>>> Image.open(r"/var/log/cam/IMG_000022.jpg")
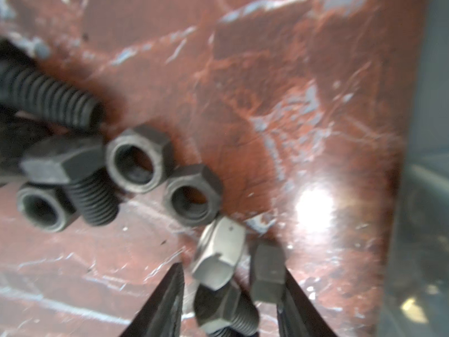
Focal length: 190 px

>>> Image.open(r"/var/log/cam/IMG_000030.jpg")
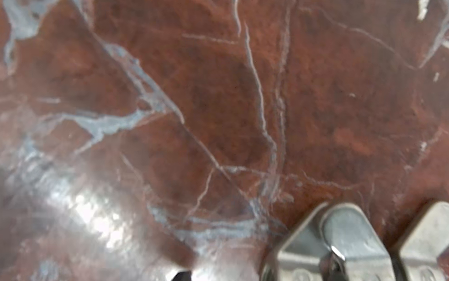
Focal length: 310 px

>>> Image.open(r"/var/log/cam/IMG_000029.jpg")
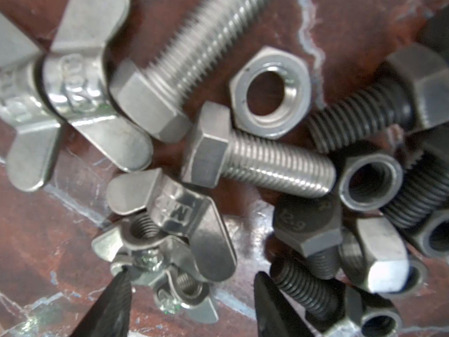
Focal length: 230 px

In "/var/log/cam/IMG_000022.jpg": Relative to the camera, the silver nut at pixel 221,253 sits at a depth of 6 centimetres.
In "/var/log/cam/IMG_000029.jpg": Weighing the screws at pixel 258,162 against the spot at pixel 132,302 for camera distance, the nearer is the screws at pixel 258,162.
